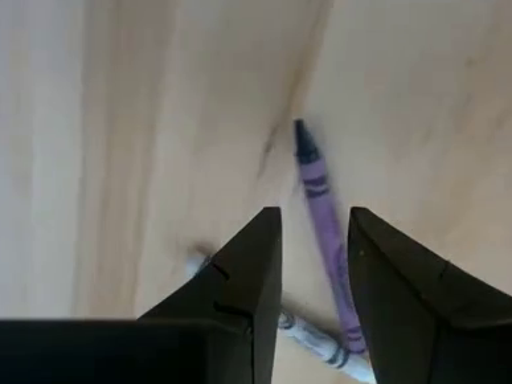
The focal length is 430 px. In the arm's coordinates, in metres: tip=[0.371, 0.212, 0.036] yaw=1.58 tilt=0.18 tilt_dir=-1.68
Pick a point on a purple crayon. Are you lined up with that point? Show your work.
Purple crayon: pixel (318, 200)
Going straight down, the gripper lands at: (332, 184)
Error right in the image ≈ -0.005 m
Error up in the image ≈ -0.006 m
Image right, in the arm's axes = (cos(yaw), sin(yaw)) = (cos(1.58), sin(1.58)) = (-0.009, 1.000)
Image up, in the arm's axes = (-sin(yaw), cos(yaw)) = (-1.000, -0.009)
Move = error right × image right + error up × image up = -0.005 × (-0.009, 1.000) + (-0.006) × (-1.000, -0.009) = (0.006, -0.005) m
New position = tip + move = (0.371, 0.212) + (0.006, -0.005) = (0.377, 0.207) m
Distance to move = √(0.006² + (-0.005)²) = 0.008 m
Lined up (within 0.02 m)? 0.008 < 0.02, so yes
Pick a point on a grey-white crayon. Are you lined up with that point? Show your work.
Grey-white crayon: pixel (306, 338)
Going straight down, the gripper lands at: (332, 184)
Error right in the image ≈ -0.008 m
Error up in the image ≈ -0.066 m
Image right, in the arm's axes = (cos(yaw), sin(yaw)) = (cos(1.58), sin(1.58)) = (-0.009, 1.000)
Image up, in the arm's axes = (-sin(yaw), cos(yaw)) = (-1.000, -0.009)
Move = error right × image right + error up × image up = -0.008 × (-0.009, 1.000) + (-0.066) × (-1.000, -0.009) = (0.066, -0.007) m
New position = tip + move = (0.371, 0.212) + (0.066, -0.007) = (0.437, 0.205) m
Distance to move = √(0.066² + (-0.007)²) = 0.066 m
Lined up (within 0.02 m)? 0.066 ≥ 0.02, so no
